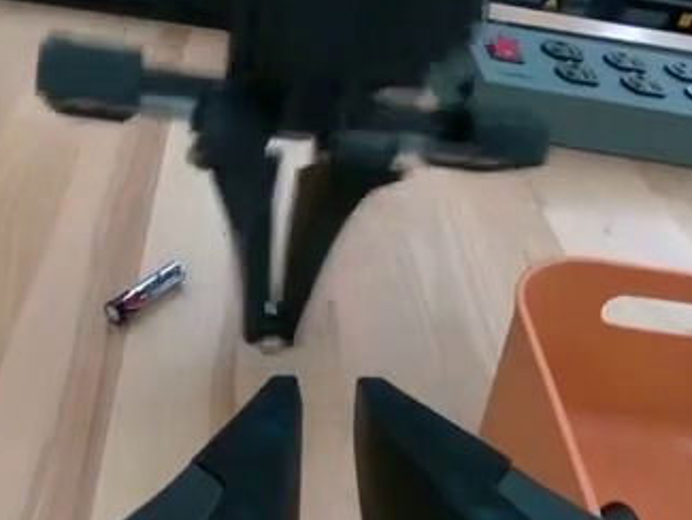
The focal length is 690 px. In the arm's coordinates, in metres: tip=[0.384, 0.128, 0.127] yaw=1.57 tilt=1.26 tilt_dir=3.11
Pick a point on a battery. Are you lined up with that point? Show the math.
Battery: at (162, 282)
Where the gripper would land, going straight down: below the image
Gap right in the image ~ -0.046 m
Gap up in the image ~ 0.172 m
Image right, in the arm's axes = (cos(yaw), sin(yaw)) = (cos(1.57), sin(1.57)) = (0.001, 1.000)
Image up, in the arm's axes = (-sin(yaw), cos(yaw)) = (-1.000, 0.001)
Move = gap right * image right + gap up * image up = -0.046 * (0.001, 1.000) + 0.172 * (-1.000, 0.001) = (-0.172, -0.046) m
Goal = tip + move = (0.384, 0.128) + (-0.172, -0.046) = (0.212, 0.082) m
Distance to move = sqrt((-0.172)**2 + (-0.046)**2) = 0.178 m
Lined up (within 0.02 m)? 0.178 >= 0.02, so no
